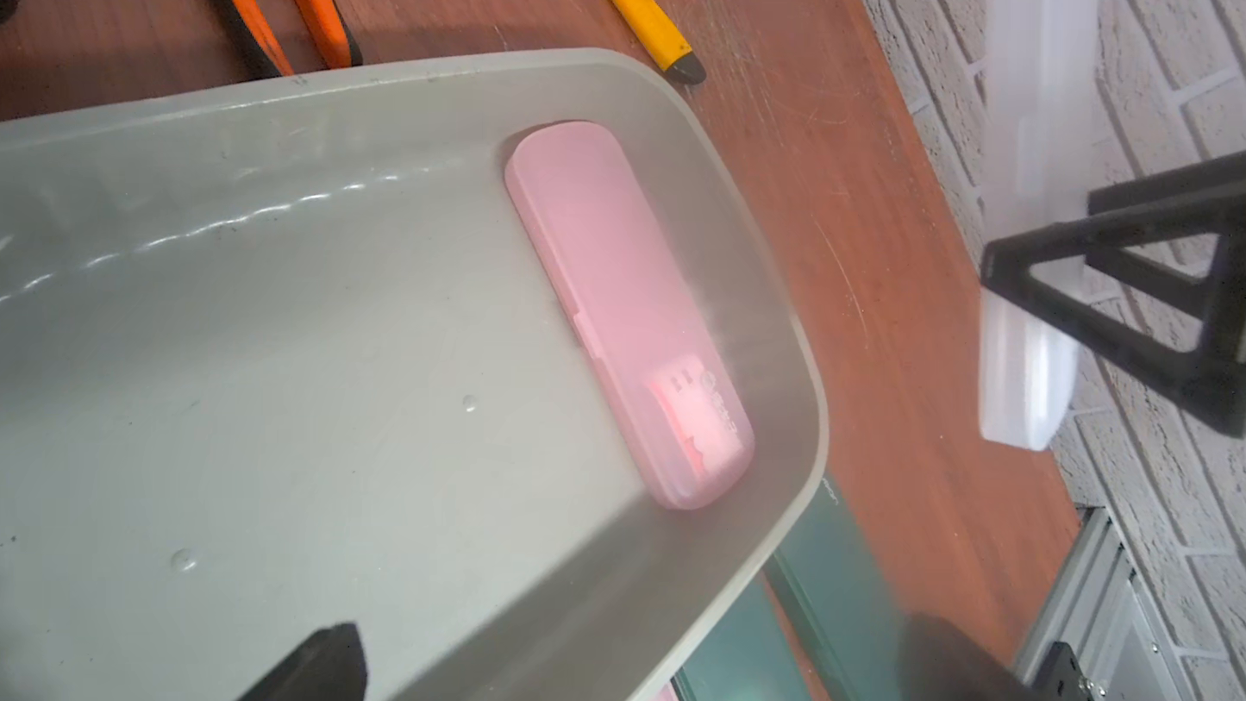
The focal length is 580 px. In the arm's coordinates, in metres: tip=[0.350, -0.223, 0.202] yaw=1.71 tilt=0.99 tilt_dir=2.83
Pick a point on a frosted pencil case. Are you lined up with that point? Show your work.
Frosted pencil case: at (1040, 6)
Where the gripper would land, going straight down: (393, 596)
Gap right in the image ≈ 0.127 m
Gap up in the image ≈ 0.166 m
Image right, in the arm's axes = (cos(yaw), sin(yaw)) = (cos(1.71), sin(1.71)) = (-0.139, 0.990)
Image up, in the arm's axes = (-sin(yaw), cos(yaw)) = (-0.990, -0.139)
Move = gap right · image right + gap up · image up = 0.127 · (-0.139, 0.990) + 0.166 · (-0.990, -0.139) = (-0.182, 0.103) m
New position = tip + move = (0.350, -0.223) + (-0.182, 0.103) = (0.168, -0.120) m
Distance to move = √((-0.182)² + 0.103²) = 0.209 m
Lined up (within 0.02 m)? 0.209 ≥ 0.02, so no
